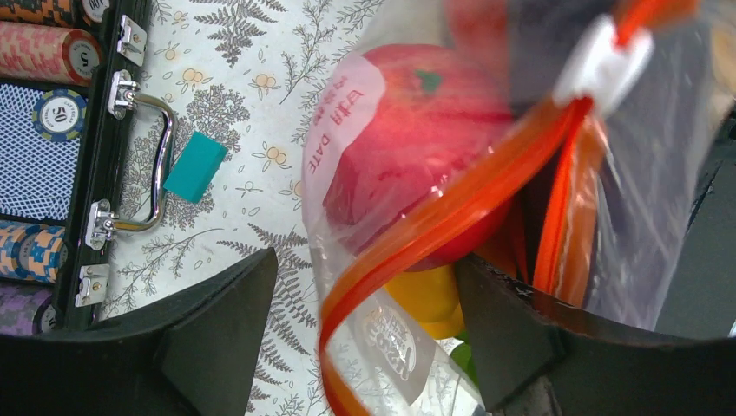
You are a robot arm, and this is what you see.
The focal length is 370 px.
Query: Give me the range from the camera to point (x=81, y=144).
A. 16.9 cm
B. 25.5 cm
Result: B. 25.5 cm
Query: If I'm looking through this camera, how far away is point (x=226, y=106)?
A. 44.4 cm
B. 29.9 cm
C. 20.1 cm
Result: B. 29.9 cm
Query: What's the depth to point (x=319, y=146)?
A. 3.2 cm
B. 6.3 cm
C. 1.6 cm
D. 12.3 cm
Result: D. 12.3 cm
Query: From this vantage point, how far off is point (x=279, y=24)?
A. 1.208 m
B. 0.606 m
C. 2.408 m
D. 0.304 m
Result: D. 0.304 m
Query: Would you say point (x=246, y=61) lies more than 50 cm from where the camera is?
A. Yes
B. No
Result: B. No
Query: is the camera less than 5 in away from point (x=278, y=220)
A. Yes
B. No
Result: B. No
